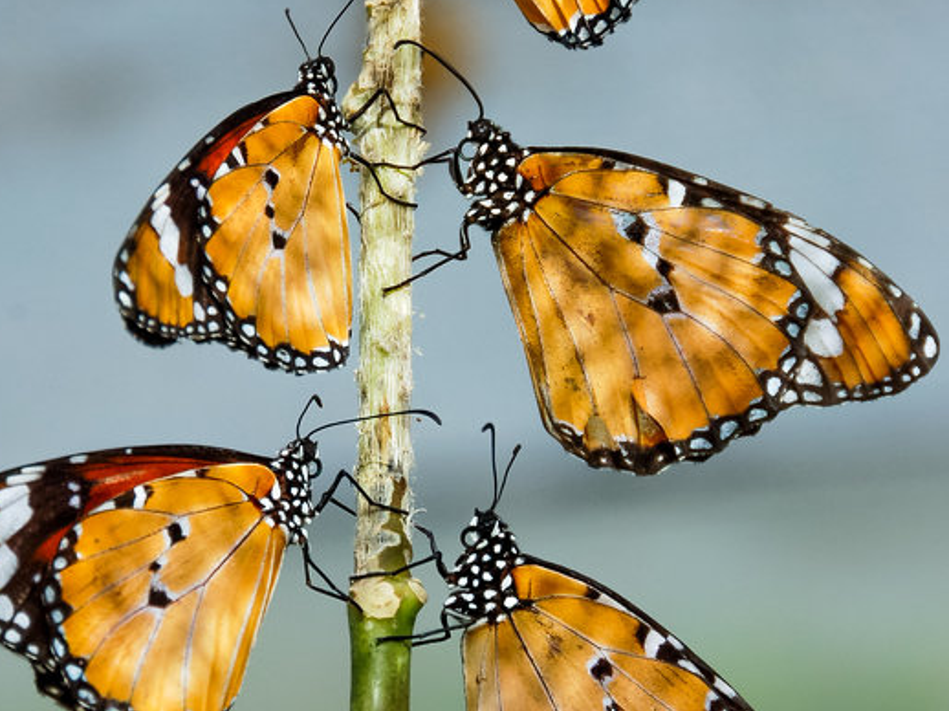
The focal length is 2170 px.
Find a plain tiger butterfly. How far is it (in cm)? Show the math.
Position in the image: (675, 301)
Endpoints: (429, 162), (905, 385)
Size in pixels = sqrt((905 - 429)^2 + (385 - 162)^2) = 526 px
True size ≈ 4.3 cm
Distance = focal length * true size / size in pixels = 2170 * 4.3 / 526 = 17.7 cm
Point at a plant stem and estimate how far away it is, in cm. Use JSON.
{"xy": [376, 523], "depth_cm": 16.5}
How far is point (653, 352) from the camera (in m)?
0.177
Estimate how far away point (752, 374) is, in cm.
17.6
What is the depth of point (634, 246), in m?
0.179
